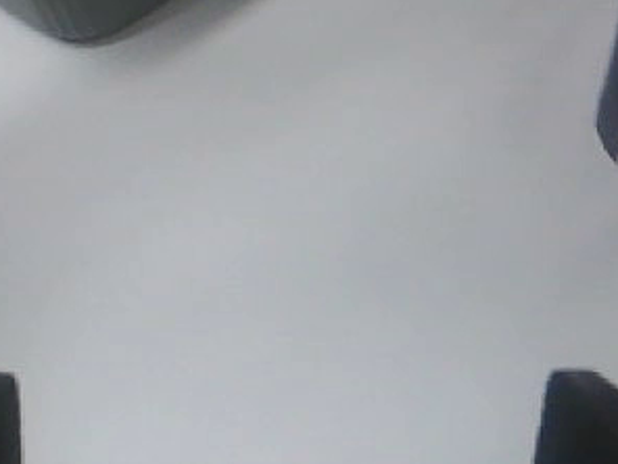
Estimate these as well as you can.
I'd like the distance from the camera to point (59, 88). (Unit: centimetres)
52.7
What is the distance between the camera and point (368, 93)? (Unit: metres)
0.504
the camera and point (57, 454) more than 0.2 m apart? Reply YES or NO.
YES
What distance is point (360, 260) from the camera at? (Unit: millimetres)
459
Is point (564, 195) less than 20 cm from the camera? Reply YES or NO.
NO
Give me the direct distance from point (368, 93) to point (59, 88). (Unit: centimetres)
15.8
